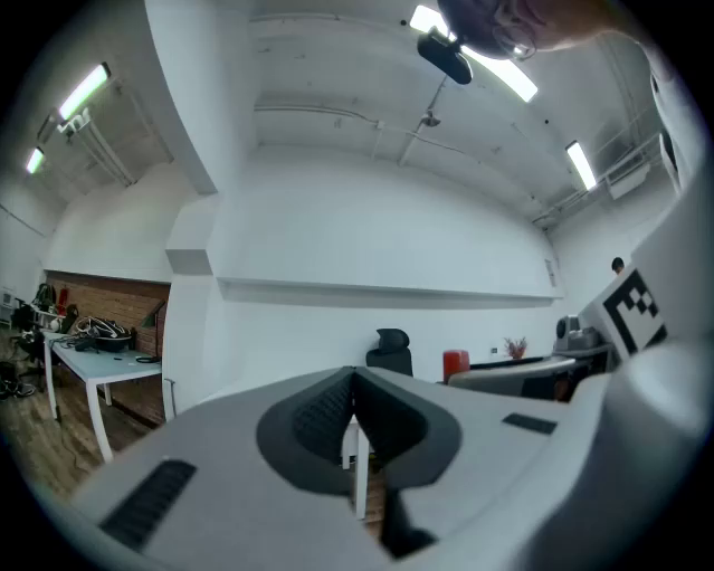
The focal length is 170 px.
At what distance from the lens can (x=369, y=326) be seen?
4.387ft

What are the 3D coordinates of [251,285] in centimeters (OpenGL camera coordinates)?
(-83.6, 0.0, -121.6)

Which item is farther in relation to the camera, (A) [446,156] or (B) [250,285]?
(A) [446,156]

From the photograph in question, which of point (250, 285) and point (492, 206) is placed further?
point (492, 206)

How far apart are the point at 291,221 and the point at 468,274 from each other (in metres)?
1.733

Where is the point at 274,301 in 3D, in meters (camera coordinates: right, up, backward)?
(-0.641, -0.122, -1.227)

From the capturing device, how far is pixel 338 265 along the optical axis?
49.01 inches

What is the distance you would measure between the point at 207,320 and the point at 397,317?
1.459 m

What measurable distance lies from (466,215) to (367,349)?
195.8 centimetres

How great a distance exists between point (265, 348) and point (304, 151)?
6.508 feet

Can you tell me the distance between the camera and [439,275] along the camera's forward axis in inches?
56.51

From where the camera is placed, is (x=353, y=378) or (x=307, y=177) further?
(x=307, y=177)

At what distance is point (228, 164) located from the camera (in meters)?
1.038

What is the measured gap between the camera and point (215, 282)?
1.023 m

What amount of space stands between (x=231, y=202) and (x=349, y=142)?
138.9cm

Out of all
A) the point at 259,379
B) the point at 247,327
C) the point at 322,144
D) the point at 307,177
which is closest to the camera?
the point at 259,379

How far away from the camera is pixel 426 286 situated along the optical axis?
4.494 ft

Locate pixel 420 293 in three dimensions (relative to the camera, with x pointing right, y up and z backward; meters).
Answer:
(0.590, -0.073, -1.506)

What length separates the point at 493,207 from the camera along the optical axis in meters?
2.071

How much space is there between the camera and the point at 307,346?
119.6 centimetres

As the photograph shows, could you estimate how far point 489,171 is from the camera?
1.691 m

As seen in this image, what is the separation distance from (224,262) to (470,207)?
278.3 cm

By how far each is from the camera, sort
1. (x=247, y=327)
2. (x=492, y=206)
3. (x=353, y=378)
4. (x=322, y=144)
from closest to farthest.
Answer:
(x=353, y=378) < (x=247, y=327) < (x=322, y=144) < (x=492, y=206)
